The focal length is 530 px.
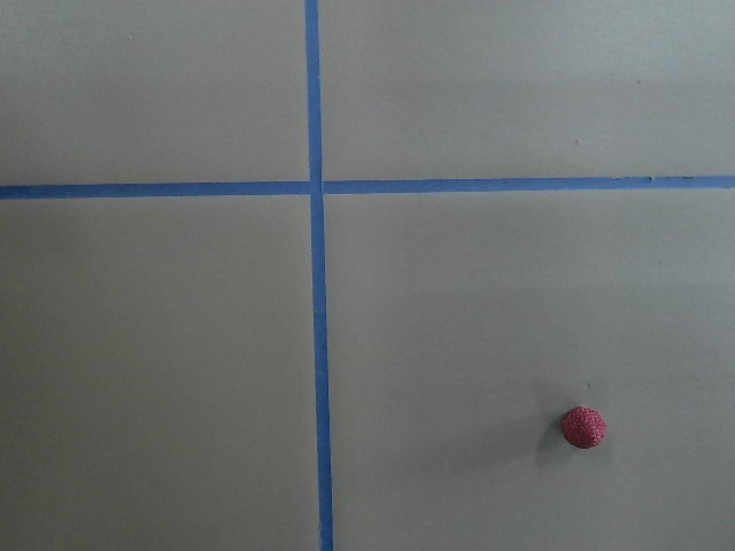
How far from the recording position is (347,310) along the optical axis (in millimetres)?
401

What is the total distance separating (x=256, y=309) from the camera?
396 millimetres

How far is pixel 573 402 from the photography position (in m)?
0.414

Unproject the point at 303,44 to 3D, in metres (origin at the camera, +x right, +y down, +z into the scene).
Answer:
(-0.049, -0.177, 0.404)

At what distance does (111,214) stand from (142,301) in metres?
0.067

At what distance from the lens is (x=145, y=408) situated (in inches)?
15.25

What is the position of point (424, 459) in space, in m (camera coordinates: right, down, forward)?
(0.042, 0.137, 0.403)

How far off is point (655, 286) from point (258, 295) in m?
0.309

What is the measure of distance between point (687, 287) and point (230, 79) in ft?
1.279

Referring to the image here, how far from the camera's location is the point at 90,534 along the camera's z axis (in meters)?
0.382

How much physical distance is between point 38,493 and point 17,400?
68 mm

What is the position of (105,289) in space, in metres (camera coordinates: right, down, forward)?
(-0.191, 0.008, 0.387)

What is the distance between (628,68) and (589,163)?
0.084 metres

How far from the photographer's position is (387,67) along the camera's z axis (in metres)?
0.408

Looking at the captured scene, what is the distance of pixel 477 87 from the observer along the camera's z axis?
0.414 meters

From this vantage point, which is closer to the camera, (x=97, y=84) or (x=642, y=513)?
(x=97, y=84)

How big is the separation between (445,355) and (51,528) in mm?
311

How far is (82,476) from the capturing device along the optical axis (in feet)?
1.255

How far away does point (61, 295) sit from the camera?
15.15 inches

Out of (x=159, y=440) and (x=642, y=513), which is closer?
(x=159, y=440)
